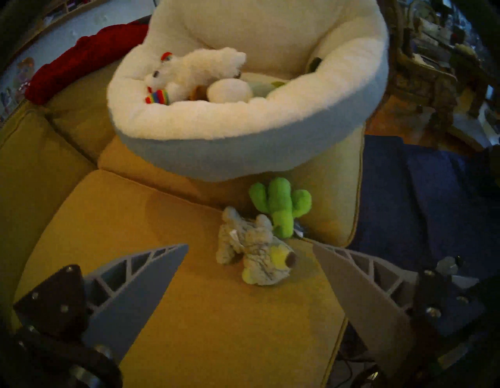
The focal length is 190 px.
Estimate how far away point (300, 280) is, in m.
0.240
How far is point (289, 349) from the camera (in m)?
0.191
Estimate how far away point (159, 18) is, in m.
0.310
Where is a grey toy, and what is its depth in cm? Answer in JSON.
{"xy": [254, 254], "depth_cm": 22.3}
